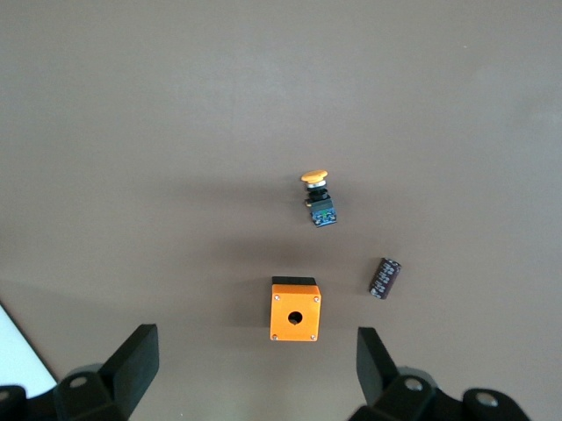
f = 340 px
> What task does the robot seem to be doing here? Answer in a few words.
Picking up small parts
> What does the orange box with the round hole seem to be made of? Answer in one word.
Plastic
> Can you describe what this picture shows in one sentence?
Two black gripper fingers reach in from the bottom over a plain grayish surface holding an orange and black box with a round hole, a yellow-topped push-button-like part and a small dark cylinder.
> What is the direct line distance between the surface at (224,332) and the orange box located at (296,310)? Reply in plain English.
The distance is about 0.151 metres.
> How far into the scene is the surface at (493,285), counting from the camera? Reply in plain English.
Maybe 0.575 metres.
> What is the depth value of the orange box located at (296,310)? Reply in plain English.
It's about 0.501 metres away.
